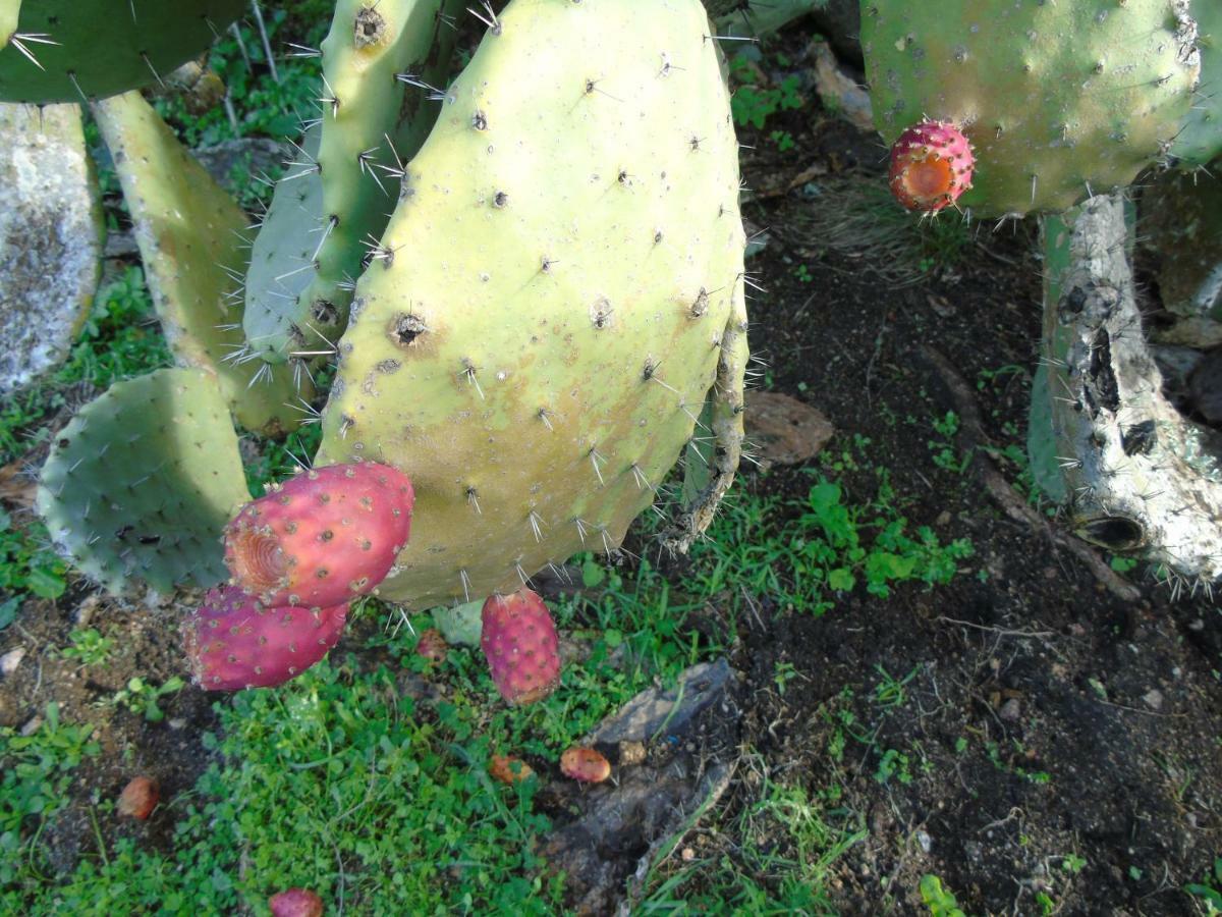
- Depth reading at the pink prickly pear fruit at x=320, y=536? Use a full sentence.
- From where the picture was taken, the pink prickly pear fruit at x=320, y=536 is about 424 mm away.
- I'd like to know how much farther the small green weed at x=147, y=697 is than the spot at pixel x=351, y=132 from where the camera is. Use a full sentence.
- Along the optical axis, the small green weed at x=147, y=697 is offset behind the spot at pixel x=351, y=132 by 292 mm.
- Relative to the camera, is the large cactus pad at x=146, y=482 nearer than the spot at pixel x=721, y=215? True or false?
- false
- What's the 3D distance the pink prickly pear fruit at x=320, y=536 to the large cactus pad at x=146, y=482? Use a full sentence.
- The Euclidean distance from the pink prickly pear fruit at x=320, y=536 to the large cactus pad at x=146, y=482 measures 356 mm.
